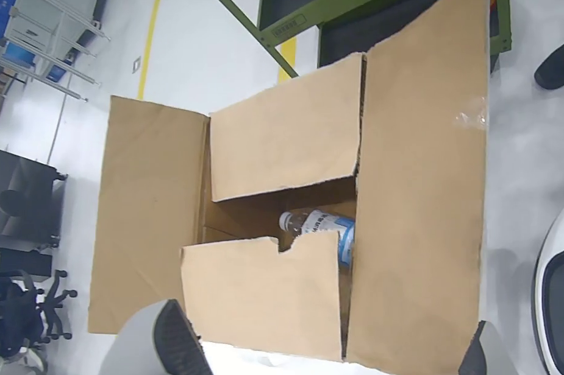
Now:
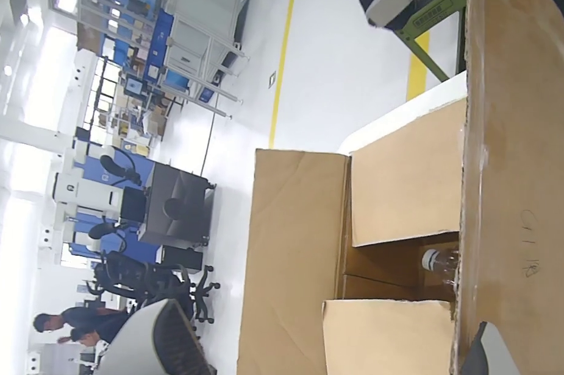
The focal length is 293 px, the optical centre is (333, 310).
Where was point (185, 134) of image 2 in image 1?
[27, 116]
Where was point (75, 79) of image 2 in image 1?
out of view
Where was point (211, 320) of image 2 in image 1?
[68, 335]
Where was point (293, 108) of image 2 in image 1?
[161, 97]
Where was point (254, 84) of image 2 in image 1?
[115, 67]
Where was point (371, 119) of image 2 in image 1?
hidden
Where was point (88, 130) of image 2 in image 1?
out of view
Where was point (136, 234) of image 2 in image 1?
out of view
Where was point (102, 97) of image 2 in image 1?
out of view
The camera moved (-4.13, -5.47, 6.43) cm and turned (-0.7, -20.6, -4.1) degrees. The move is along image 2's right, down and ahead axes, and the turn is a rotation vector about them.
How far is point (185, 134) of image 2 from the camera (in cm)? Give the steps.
Match in image 1: (27, 116)
Lens distortion: too large to triangulate
Depth by eye ≈ 483.4 cm
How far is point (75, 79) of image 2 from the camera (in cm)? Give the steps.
Match in image 1: out of view, so can't triangulate
Depth by eye ≈ 454.3 cm
